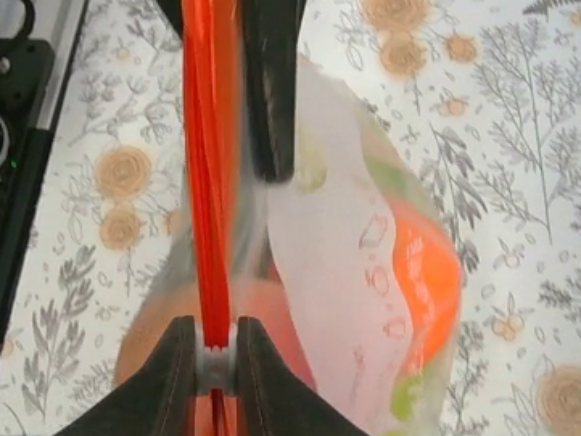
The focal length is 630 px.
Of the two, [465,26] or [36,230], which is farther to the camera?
[465,26]

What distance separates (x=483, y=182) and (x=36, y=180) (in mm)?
296

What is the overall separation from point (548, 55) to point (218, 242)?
377 millimetres

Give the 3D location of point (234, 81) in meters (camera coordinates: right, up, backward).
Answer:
(-0.011, 0.026, -0.123)

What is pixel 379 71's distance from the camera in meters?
0.44

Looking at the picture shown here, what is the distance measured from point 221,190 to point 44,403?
29.9cm

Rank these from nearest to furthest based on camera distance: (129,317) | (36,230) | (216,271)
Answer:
(216,271) → (129,317) → (36,230)

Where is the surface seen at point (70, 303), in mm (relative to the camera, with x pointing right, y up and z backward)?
(-140, -54, -386)

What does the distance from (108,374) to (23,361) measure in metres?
0.06

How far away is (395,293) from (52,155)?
0.31 metres

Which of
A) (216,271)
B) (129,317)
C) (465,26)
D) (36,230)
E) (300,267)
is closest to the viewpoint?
(216,271)

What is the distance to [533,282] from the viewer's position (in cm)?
37.9

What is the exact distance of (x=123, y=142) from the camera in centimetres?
42.8

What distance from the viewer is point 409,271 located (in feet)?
0.69

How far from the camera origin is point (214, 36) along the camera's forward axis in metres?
0.12

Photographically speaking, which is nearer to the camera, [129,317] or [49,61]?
[129,317]

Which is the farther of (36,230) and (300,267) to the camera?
(36,230)

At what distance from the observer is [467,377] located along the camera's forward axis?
360 mm

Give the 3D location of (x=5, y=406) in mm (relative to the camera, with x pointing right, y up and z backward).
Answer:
(-173, -114, -363)

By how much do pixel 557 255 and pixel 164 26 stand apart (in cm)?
30.6

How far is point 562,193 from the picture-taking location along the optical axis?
0.40 metres

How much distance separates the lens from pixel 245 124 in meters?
0.13

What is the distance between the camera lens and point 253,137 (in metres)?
0.14
